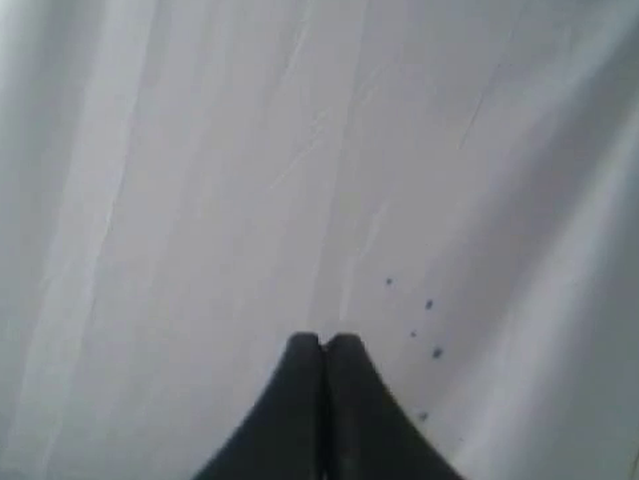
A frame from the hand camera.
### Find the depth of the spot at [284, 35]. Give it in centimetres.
59.3

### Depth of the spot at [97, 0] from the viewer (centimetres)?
59.5

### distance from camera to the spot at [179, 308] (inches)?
23.7

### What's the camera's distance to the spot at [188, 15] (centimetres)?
59.1

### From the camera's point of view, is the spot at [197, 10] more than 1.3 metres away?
no

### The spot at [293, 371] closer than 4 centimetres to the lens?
no

